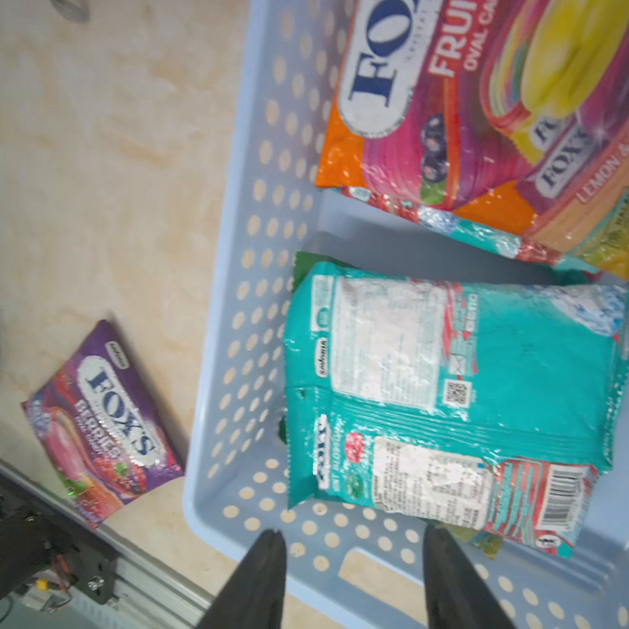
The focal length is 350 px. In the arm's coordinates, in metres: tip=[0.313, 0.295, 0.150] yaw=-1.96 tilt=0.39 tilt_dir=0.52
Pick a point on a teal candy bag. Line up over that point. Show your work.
Teal candy bag: pixel (458, 377)
Going straight down, the gripper lands at: (409, 409)
Error right in the image ≈ 0.022 m
Error up in the image ≈ 0.018 m
Image right, in the arm's axes = (cos(yaw), sin(yaw)) = (cos(-1.96), sin(-1.96)) = (-0.379, -0.925)
Image up, in the arm's axes = (-sin(yaw), cos(yaw)) = (0.925, -0.379)
Move = error right × image right + error up × image up = 0.022 × (-0.379, -0.925) + 0.018 × (0.925, -0.379) = (0.008, -0.027) m
New position = tip + move = (0.313, 0.295) + (0.008, -0.027) = (0.321, 0.268) m
Length of the move = √(0.008² + (-0.027)²) = 0.028 m
Lined up already (within 0.02 m)? 0.028 ≥ 0.02, so no
